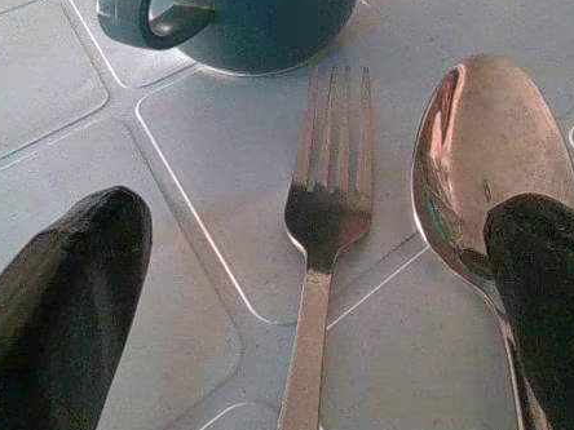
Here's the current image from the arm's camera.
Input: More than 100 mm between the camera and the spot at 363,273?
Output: Yes
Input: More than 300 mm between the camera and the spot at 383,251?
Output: No
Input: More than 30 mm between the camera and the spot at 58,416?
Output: Yes
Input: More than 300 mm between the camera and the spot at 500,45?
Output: No
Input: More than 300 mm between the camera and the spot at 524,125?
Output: No
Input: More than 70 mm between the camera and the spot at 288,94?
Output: Yes
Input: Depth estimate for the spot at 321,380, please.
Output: Relative to the camera, the spot at 321,380 sits at a depth of 109 mm.
